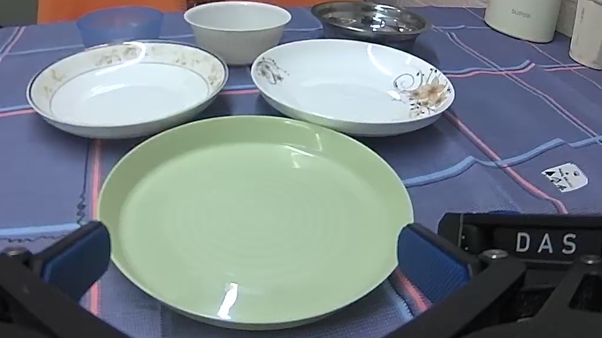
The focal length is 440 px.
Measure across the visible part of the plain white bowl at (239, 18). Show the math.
Real size ≈ 9.0 cm
Edges: (193, 33), (282, 33)
Apparent size = 282 − 193 = 89 px
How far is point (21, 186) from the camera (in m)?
0.27
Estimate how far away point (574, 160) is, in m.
0.31
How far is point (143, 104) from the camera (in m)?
0.38
